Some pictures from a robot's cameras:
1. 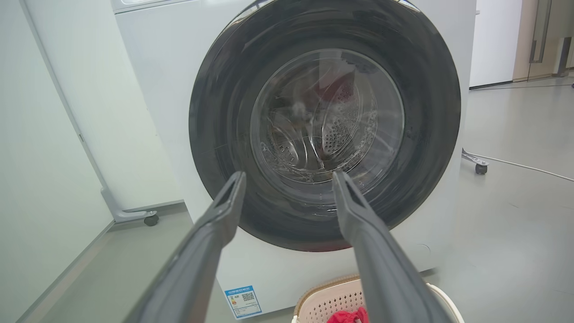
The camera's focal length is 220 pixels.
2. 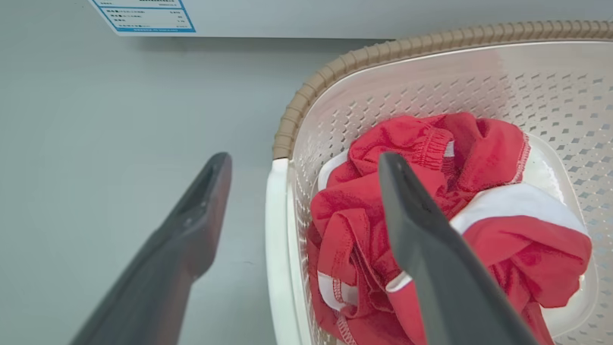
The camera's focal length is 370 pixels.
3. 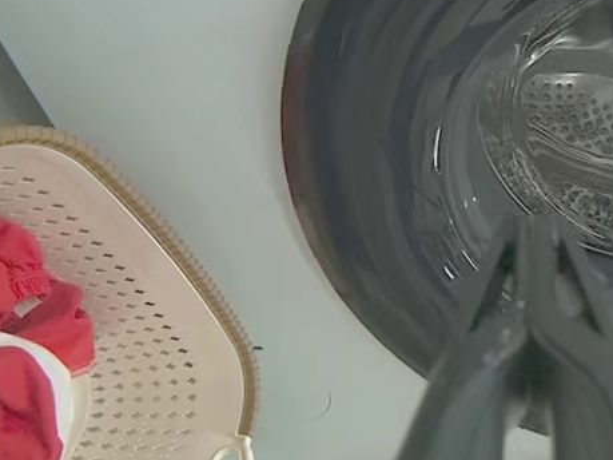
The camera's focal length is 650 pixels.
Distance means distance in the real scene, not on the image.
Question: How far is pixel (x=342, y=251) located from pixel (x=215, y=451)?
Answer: 194 mm

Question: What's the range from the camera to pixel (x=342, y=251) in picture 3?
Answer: 504 mm

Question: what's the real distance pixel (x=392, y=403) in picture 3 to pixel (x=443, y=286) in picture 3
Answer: 182 mm

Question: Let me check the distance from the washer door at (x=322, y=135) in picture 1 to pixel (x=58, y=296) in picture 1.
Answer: 1116 mm

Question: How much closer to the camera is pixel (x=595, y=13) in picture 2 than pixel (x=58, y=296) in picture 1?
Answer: 457 mm

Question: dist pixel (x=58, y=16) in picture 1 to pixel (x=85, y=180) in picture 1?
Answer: 687 mm

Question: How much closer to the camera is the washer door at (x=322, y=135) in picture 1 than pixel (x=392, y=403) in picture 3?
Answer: 185 mm

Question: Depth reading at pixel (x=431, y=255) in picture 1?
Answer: 589 mm

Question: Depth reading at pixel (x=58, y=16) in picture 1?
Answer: 798 mm

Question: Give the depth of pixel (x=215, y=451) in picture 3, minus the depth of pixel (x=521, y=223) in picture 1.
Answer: -207 mm

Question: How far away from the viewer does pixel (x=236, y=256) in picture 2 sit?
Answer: 331 mm

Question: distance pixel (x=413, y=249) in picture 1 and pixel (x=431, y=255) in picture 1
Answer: 70 mm

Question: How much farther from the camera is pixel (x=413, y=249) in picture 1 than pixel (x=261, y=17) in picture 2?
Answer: 260 mm

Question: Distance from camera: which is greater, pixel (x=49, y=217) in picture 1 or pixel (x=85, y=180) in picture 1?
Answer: pixel (x=85, y=180) in picture 1

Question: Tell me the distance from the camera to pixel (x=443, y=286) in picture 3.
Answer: 512 mm

